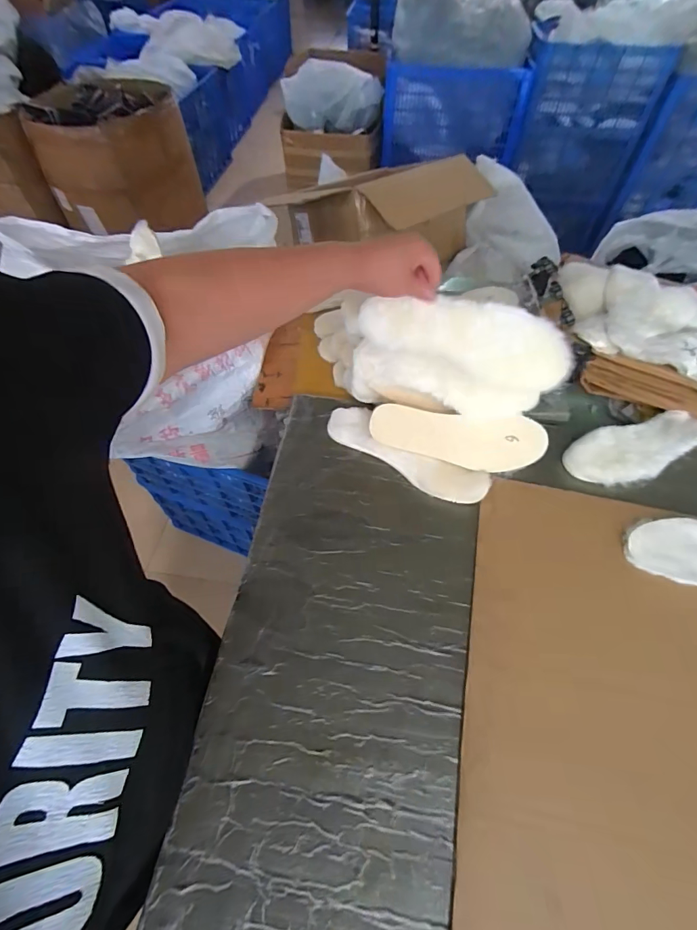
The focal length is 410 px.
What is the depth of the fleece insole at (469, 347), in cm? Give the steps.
Edge pixels: (366, 300), (572, 370)
Physical span ~ 28.9 cm
Span in pixels = sqrt((572 - 366)**2 + (370 - 300)**2) = 218 px
Distance = focal length * physical span / span in pixels = 410 * 28.9 / 218 = 54.4 cm
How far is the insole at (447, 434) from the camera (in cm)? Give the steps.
Edge pixels: (369, 431), (547, 448)
Physical span ~ 28.2 cm
Span in pixels = sqrt((547 - 369)**2 + (448 - 431)**2) = 179 px
Distance = focal length * physical span / span in pixels = 410 * 28.2 / 179 = 64.6 cm
